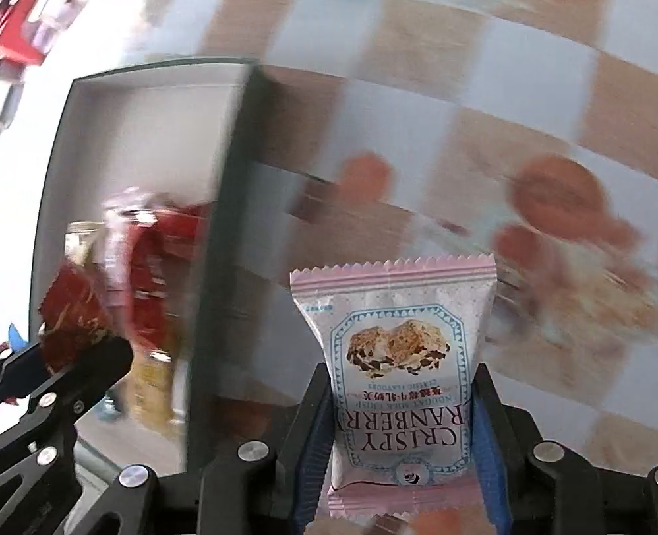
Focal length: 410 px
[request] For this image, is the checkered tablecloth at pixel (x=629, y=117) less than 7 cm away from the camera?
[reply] no
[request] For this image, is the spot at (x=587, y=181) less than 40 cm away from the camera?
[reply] yes
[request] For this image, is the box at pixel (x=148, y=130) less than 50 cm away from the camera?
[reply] yes
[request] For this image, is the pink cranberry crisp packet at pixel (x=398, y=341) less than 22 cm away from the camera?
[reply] yes
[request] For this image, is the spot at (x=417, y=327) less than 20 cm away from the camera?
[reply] yes
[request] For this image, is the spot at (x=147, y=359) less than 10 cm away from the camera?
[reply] no
